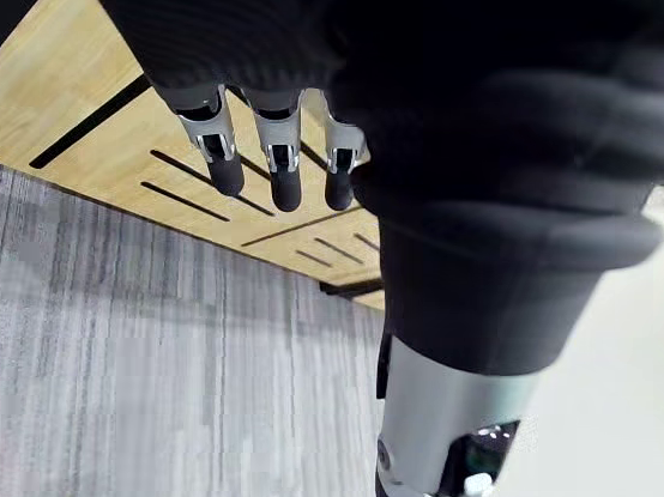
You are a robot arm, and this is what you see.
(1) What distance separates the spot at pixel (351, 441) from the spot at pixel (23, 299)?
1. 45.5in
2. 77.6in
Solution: 1
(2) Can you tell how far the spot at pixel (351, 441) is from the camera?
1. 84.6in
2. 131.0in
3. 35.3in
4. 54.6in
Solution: 4
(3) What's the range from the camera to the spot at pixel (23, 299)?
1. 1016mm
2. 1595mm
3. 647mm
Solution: 3
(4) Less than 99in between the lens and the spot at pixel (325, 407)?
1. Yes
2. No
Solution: 1
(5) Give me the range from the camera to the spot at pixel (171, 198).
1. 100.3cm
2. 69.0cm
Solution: 2
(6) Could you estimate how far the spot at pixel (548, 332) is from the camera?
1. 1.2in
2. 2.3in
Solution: 2
